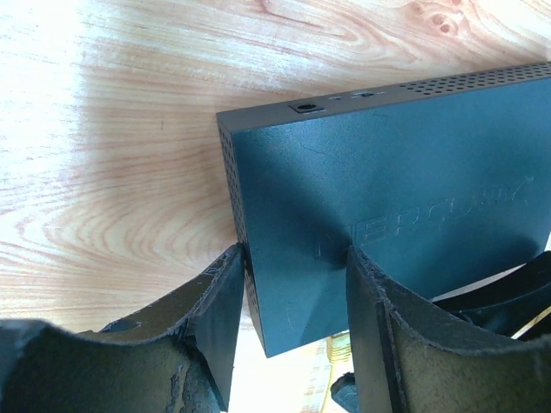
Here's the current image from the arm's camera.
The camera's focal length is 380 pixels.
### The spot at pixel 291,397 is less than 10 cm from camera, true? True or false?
False.

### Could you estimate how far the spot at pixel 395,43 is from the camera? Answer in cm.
Approximately 14.2 cm.

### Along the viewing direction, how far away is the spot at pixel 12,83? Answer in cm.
Approximately 11.1 cm.

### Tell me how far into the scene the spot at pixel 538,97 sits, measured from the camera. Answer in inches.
Approximately 5.7 in.

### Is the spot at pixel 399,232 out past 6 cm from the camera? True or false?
True.

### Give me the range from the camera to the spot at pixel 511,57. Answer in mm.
Approximately 161 mm.

